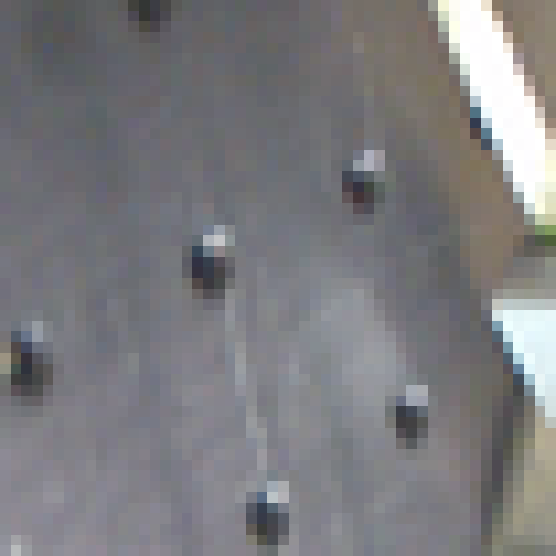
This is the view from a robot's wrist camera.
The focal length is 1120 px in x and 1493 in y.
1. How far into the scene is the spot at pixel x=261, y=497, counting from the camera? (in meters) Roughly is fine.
About 0.13 m from the camera.
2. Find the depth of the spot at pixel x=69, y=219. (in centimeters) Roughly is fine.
The spot at pixel x=69, y=219 sits about 12 cm away.
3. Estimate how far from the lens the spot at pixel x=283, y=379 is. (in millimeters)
That's 135 mm.
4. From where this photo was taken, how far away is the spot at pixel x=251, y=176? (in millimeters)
Roughly 132 mm.
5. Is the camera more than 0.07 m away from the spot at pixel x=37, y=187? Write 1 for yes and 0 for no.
1
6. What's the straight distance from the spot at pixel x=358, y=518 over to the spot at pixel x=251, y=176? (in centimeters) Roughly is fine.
Close to 4 cm.
